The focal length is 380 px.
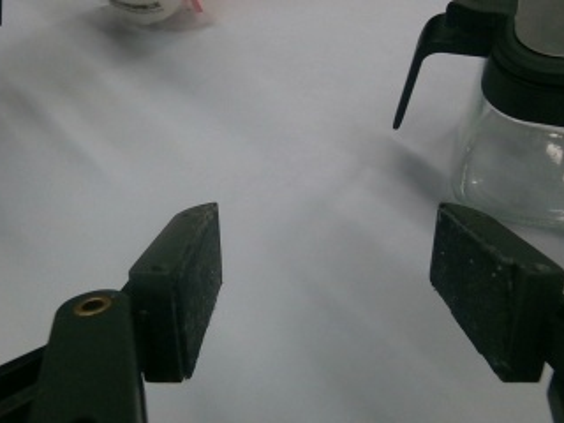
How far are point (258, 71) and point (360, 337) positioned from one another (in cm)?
18.9

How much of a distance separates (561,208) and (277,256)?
13.4cm

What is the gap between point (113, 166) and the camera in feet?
0.796

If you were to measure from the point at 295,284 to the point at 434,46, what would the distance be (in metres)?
0.116

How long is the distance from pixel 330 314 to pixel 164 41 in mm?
249

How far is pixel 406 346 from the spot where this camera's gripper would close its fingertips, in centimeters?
7.8

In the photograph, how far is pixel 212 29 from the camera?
0.299 m

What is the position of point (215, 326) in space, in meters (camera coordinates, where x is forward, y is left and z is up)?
(0.178, 0.030, -0.053)

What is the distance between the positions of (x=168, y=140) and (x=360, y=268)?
0.146 m

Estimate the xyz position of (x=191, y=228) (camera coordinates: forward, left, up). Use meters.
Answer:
(0.086, 0.020, -0.004)

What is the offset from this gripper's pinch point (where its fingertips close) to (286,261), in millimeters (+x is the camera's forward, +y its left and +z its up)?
(76, 11, -18)

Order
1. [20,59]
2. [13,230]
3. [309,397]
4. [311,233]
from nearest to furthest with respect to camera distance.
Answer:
[309,397] < [311,233] < [13,230] < [20,59]

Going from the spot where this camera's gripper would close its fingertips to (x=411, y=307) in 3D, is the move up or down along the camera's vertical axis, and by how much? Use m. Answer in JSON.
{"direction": "down", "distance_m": 0.036}

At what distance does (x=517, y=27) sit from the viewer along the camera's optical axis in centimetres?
11.7

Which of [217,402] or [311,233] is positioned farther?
[311,233]

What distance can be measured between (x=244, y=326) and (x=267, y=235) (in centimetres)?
4.7

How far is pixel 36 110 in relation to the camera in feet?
0.932

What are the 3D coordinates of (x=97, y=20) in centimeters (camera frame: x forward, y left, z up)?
(33.4, 15.8, 16.5)

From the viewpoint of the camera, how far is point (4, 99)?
0.974 ft

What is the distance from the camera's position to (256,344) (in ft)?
0.559

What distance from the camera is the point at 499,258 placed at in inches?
2.83

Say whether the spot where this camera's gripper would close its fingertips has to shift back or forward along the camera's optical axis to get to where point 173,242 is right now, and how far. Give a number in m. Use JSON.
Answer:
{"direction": "back", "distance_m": 0.033}

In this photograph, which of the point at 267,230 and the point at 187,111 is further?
the point at 187,111

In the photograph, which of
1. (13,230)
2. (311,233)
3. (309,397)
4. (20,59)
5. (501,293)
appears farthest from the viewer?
(20,59)

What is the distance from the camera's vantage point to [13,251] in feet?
0.731

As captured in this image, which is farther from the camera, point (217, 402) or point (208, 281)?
point (217, 402)

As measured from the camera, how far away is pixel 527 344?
0.225 feet
